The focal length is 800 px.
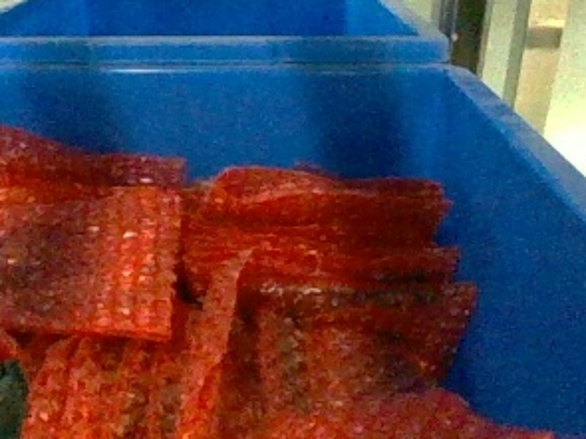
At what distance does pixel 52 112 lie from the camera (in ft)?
1.647

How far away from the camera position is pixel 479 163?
0.420 meters

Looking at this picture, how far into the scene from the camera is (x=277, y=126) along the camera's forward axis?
1.701ft

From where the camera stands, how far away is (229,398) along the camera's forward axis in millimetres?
324

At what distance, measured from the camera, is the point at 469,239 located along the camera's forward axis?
0.423m

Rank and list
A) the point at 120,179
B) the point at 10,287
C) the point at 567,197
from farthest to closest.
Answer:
the point at 120,179 → the point at 10,287 → the point at 567,197

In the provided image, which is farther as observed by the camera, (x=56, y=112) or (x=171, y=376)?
(x=56, y=112)

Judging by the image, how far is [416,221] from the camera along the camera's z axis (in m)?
0.447

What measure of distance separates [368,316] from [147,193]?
14.1 cm

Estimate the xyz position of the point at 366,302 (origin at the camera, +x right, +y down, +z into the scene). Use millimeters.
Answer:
(37, 43, 415)

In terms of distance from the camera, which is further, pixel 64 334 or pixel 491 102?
pixel 491 102

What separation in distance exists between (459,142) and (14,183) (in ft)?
0.841

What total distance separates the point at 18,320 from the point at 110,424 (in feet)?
0.245

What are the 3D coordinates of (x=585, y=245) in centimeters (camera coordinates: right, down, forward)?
(10.4, 0.9, 28.9)

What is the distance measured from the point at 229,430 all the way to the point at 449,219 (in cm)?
20.8

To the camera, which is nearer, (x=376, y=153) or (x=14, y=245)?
(x=14, y=245)

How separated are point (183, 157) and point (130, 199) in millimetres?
89

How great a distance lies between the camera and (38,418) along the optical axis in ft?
0.990

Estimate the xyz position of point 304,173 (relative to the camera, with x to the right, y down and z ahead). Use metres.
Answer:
(0.006, -0.025, 0.441)

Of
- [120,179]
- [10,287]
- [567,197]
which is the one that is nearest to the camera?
[567,197]

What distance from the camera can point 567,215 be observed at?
30.6cm

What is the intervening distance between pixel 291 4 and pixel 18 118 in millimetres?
500

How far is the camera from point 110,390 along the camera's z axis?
328 millimetres
